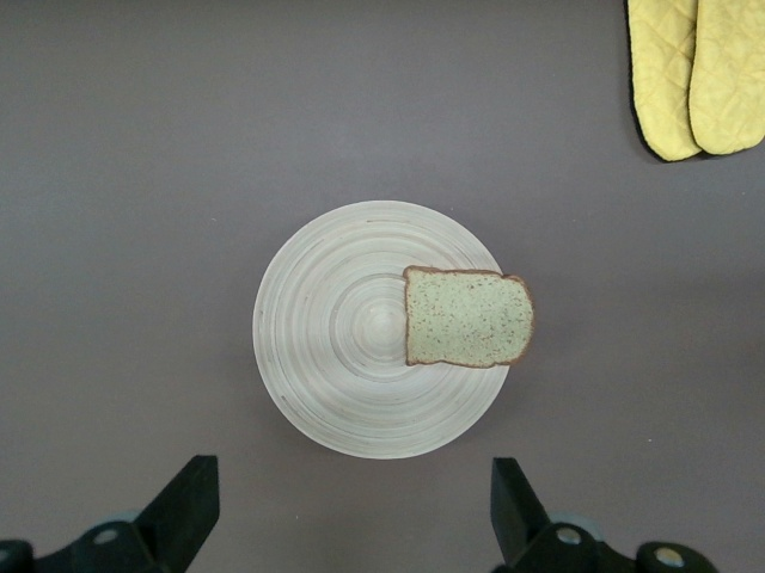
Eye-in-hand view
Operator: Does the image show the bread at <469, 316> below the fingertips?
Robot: no
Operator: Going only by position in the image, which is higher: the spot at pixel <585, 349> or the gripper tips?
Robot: the spot at pixel <585, 349>
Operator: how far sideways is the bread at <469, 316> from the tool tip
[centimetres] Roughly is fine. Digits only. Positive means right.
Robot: +10
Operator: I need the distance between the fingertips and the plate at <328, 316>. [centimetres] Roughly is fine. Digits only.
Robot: 39
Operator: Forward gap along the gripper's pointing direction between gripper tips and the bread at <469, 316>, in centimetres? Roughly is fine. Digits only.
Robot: 35
